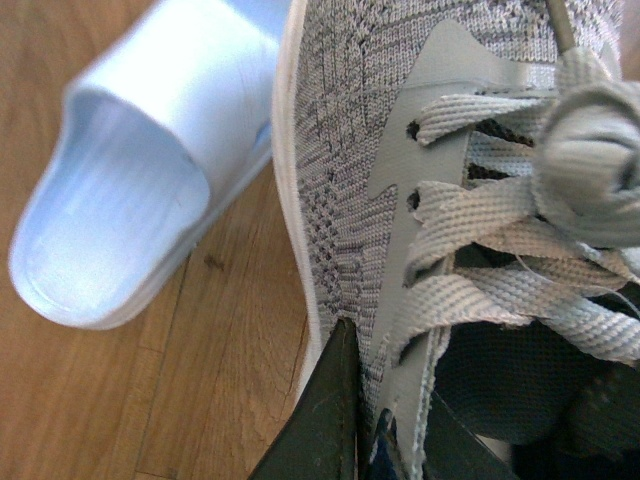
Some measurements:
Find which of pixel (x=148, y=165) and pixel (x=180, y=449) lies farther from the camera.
Pixel (x=180, y=449).
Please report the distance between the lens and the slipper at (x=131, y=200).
About 22cm.
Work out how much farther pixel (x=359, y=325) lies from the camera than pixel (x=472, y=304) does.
About 2cm.
